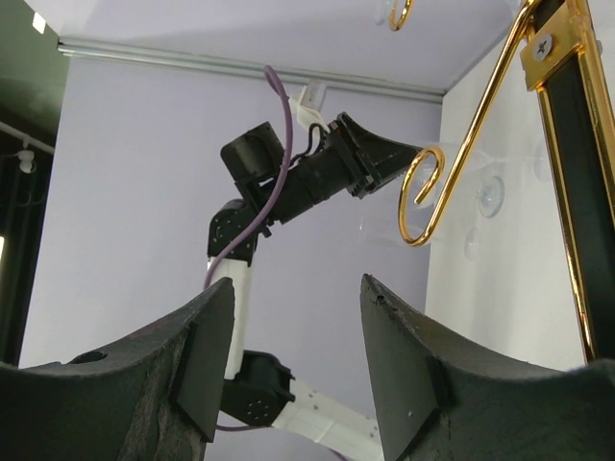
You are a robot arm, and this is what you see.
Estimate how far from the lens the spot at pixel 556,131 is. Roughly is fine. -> The camera is 11 centimetres from the spot at pixel 556,131.
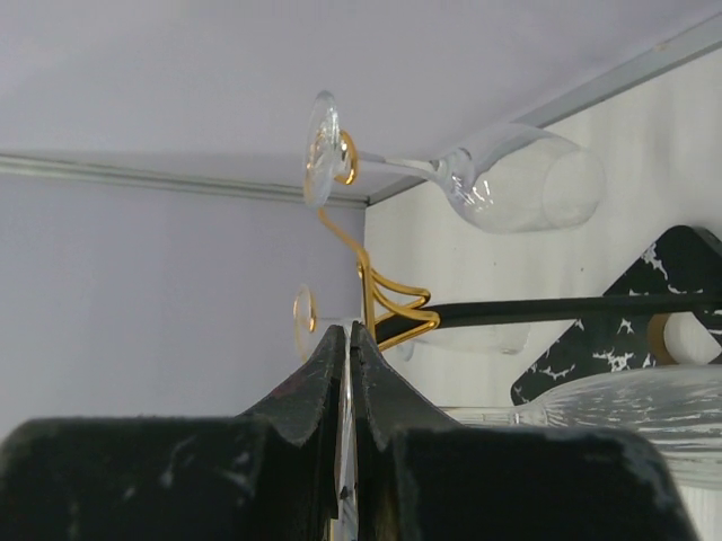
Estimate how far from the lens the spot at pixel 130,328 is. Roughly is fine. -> The camera is 94 centimetres from the spot at pixel 130,328.
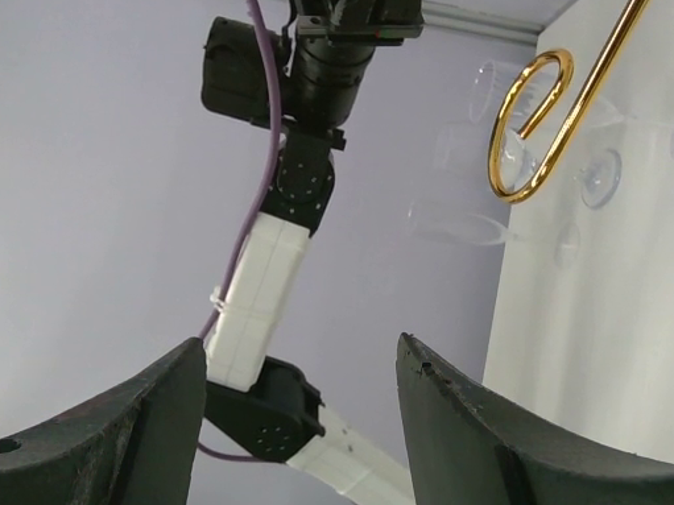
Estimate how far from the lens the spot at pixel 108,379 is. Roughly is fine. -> The camera is 87 centimetres from the spot at pixel 108,379.
